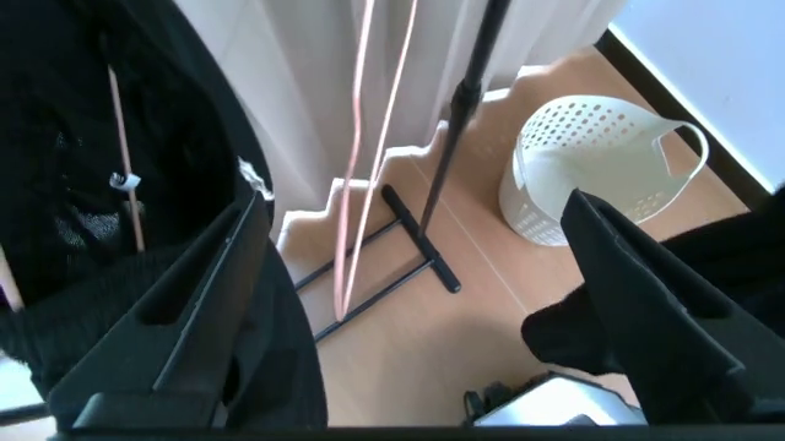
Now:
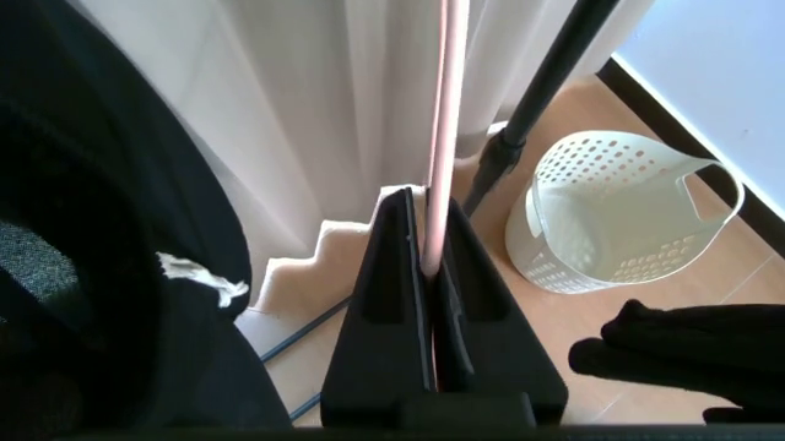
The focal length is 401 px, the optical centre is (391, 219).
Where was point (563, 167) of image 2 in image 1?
[553, 130]
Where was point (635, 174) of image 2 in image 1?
[618, 137]
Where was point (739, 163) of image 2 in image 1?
[721, 129]
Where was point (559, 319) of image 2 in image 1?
[545, 269]
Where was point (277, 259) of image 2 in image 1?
[293, 211]
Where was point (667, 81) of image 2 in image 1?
[658, 51]
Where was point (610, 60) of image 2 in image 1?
[606, 32]
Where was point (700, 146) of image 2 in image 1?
[688, 113]
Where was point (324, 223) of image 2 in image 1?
[335, 180]
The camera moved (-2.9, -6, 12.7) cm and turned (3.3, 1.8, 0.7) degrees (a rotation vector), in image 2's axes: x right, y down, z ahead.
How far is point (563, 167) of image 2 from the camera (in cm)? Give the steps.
Match in image 1: (553, 130)
Lens distortion: small
With the camera's turn undone = (553, 130) rotated by (-3.3, -1.8, -0.7) degrees = (536, 153)
Shift in x = 536 − 563 = -27 px
Pixels from centre = 536 − 391 = 145 px
Depth = (focal length × move right − pixels from centre × move ahead) / shift = (401 × (-2.9) − 145 × 12.7) / (-27) = (-1162.9 − 1841.5) / (-27) = -3004.4 / (-27) = 111.3 cm
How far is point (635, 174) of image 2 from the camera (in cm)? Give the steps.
Match in image 1: (618, 137)
Lens distortion: small
With the camera's turn undone = (618, 137) rotated by (-3.3, -1.8, -0.7) degrees = (599, 159)
Shift in x = 599 − 635 = -36 px
Pixels from centre = 599 − 391 = 208 px
Depth = (focal length × move right − pixels from centre × move ahead) / shift = (401 × (-2.9) − 208 × 12.7) / (-36) = (-1162.9 − 2641.6) / (-36) = -3804.5 / (-36) = 105.7 cm
